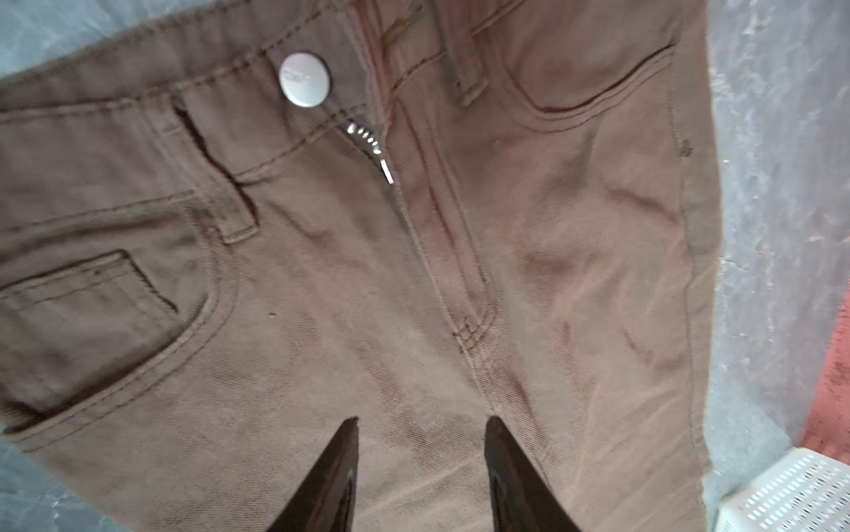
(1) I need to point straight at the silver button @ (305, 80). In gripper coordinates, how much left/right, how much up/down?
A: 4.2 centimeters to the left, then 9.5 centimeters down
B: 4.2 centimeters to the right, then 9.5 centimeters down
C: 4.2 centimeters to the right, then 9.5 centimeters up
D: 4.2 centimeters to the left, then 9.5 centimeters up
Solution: D
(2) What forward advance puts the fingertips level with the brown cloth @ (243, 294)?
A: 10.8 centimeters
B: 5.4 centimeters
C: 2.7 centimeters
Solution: B
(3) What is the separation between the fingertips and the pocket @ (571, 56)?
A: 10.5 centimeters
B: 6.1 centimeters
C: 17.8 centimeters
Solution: C
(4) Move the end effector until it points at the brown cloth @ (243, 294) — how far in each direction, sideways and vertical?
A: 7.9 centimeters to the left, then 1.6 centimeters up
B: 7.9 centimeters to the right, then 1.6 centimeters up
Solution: A
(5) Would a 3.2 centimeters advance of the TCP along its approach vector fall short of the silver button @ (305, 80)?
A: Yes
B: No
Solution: A
